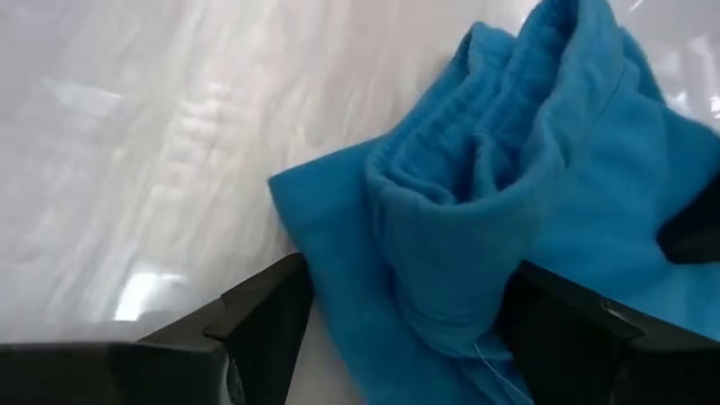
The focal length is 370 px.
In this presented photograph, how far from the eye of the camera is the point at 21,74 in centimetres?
9.0

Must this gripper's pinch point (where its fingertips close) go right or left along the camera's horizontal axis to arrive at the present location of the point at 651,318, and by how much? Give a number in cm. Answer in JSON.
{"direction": "right", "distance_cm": 4.2}

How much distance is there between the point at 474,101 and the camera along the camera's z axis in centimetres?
10.3

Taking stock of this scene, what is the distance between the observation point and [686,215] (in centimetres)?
12.3

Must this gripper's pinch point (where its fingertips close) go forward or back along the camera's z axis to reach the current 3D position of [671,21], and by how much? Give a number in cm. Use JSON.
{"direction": "forward", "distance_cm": 5.5}

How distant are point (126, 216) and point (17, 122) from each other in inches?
1.31

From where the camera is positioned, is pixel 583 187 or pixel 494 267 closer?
pixel 494 267

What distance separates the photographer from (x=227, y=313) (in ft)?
0.224

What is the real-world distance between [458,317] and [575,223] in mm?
52

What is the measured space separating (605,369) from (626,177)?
0.082 metres

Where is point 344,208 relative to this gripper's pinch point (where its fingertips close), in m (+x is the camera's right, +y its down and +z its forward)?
(-0.015, -0.018, -0.009)

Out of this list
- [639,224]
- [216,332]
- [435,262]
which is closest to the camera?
[216,332]

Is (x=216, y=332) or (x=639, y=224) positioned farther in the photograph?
(x=639, y=224)

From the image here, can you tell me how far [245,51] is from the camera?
0.355 ft

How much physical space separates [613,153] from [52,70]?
0.165 metres

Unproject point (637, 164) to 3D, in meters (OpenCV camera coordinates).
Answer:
(0.091, -0.014, 0.120)

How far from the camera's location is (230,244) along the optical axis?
9.9 centimetres

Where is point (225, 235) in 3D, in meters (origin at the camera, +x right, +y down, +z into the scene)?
(-0.038, 0.008, 0.099)

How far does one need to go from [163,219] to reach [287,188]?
3.3cm

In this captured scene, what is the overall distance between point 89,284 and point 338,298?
0.200ft

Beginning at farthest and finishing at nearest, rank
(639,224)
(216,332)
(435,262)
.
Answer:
(639,224) → (435,262) → (216,332)

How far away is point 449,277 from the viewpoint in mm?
85

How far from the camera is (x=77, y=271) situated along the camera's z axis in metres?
0.087

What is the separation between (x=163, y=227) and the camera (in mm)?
95

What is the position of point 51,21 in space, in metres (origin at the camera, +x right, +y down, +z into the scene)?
(-0.081, -0.048, 0.094)

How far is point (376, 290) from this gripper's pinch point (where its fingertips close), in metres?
0.011
